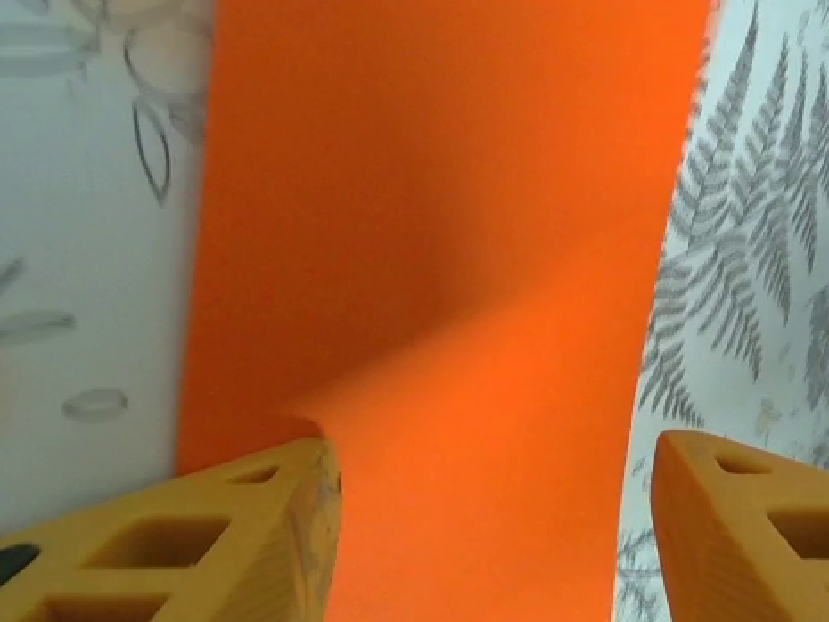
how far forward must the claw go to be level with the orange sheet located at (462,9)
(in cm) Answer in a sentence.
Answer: Only counting the approach direction, the orange sheet is forward of the fingertip plane by 2.8 cm.
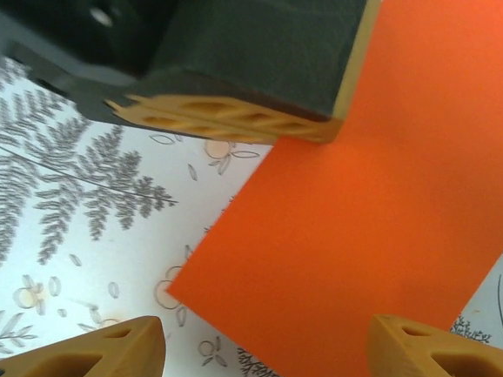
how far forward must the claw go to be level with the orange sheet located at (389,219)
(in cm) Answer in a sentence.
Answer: Only counting the approach direction, the orange sheet is forward of the fingertip plane by 2.9 cm.
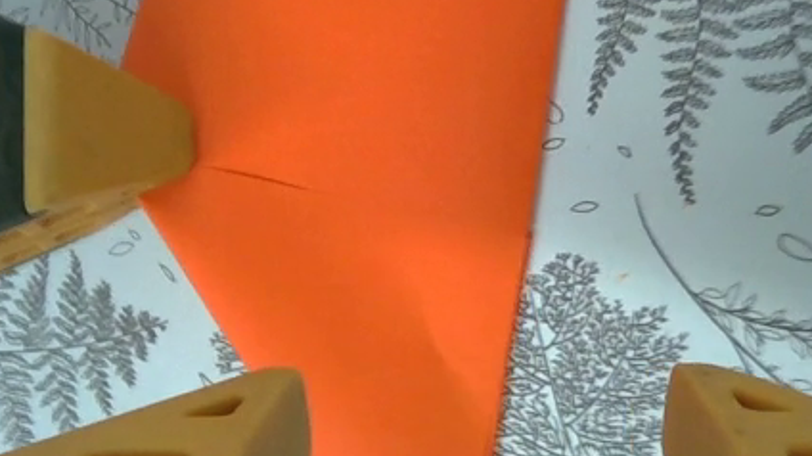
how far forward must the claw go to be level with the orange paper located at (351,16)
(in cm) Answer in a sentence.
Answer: Only counting the approach direction, the orange paper is forward of the fingertip plane by 10.7 cm.
